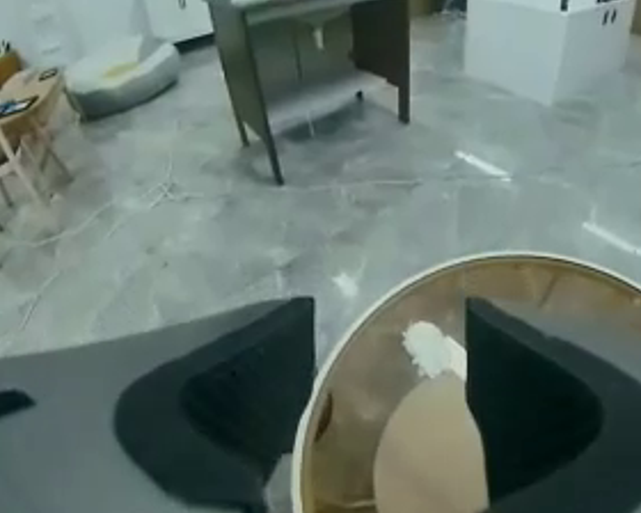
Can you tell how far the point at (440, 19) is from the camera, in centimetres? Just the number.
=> 285.5
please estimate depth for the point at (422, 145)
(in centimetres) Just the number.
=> 145.9
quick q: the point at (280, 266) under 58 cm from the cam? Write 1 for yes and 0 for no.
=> 0
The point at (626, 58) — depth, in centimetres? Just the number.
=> 176.4
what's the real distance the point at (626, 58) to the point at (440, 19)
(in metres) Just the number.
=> 1.943
